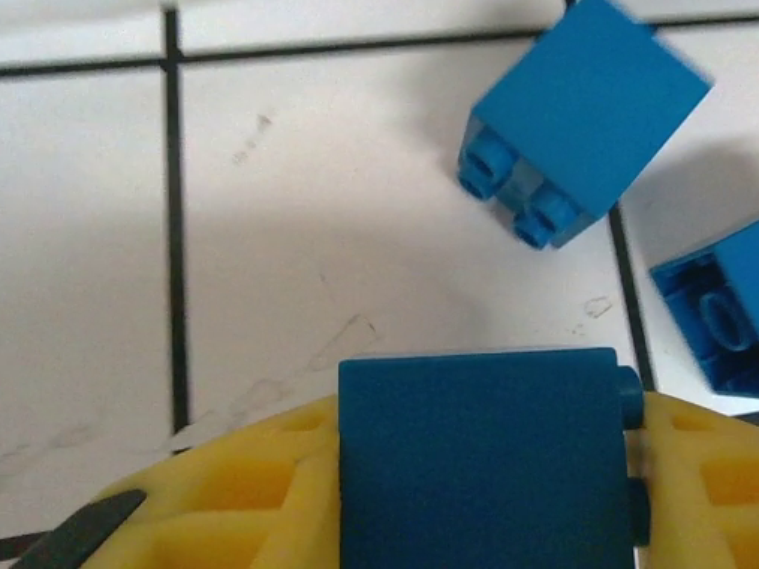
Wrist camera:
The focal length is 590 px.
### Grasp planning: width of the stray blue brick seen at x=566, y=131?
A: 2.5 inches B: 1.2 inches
B: 1.2 inches

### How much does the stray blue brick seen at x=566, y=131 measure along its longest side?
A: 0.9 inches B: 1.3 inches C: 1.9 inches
C: 1.9 inches

